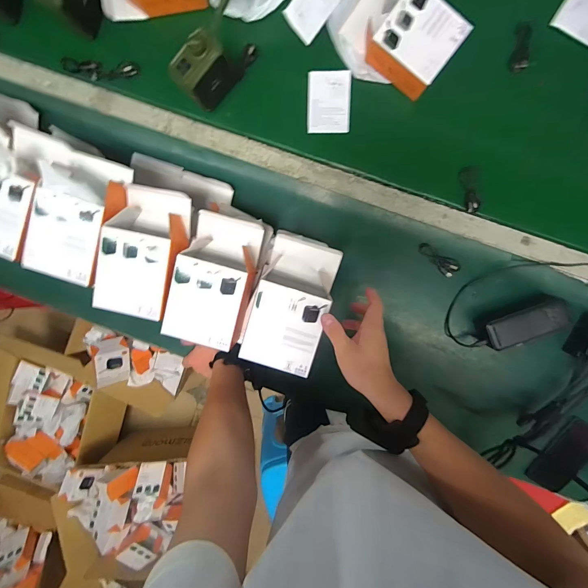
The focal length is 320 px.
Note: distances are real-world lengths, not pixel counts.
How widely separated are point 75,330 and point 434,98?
122.4 cm

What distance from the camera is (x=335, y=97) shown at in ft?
1.82

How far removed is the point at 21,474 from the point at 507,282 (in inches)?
73.43

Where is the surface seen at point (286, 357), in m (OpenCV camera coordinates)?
(-0.011, 0.084, 0.420)

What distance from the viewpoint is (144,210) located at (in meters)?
0.46

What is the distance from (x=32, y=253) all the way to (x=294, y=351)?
379 millimetres

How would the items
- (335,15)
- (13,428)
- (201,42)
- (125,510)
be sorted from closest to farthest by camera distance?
(201,42)
(335,15)
(125,510)
(13,428)

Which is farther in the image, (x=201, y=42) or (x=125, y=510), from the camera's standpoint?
(x=125, y=510)

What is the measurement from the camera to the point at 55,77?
0.58 m

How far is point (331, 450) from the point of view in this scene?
46.0 centimetres

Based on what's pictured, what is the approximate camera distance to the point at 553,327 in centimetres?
53.0

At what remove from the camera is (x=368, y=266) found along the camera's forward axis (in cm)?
58.4

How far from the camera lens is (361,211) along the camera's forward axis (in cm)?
56.6

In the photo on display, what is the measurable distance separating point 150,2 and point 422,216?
0.59 metres

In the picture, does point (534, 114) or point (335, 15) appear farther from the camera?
point (534, 114)

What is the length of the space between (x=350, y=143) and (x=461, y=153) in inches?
10.31

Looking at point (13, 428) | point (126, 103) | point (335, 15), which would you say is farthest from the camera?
point (13, 428)

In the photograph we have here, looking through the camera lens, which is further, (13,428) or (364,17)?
(13,428)

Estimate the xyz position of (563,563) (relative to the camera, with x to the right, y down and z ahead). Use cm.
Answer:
(25.3, 25.4, 30.1)

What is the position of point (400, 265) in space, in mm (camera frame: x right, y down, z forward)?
(193, -51, 579)

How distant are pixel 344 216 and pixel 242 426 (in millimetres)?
386

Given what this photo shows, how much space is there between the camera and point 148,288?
41.9 cm

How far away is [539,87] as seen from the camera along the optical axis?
582 millimetres
